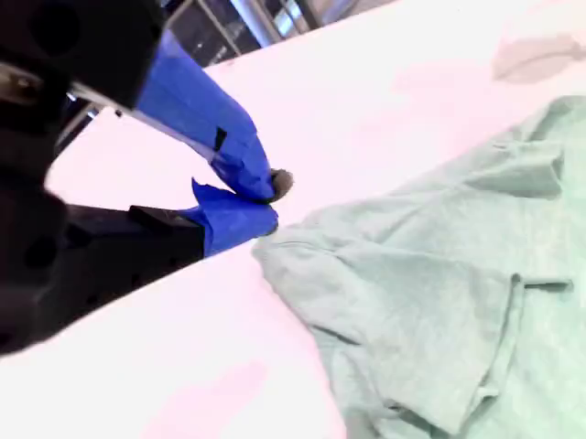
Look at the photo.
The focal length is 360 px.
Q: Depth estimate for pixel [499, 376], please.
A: It's about 5.6 inches away.
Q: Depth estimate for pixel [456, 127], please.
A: It's about 8.4 inches away.
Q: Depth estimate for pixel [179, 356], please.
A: It's about 10.2 inches away.
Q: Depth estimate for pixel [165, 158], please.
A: It's about 18.5 inches away.
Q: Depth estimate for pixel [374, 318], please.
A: It's about 7.2 inches away.
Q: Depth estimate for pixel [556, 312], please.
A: It's about 5.7 inches away.
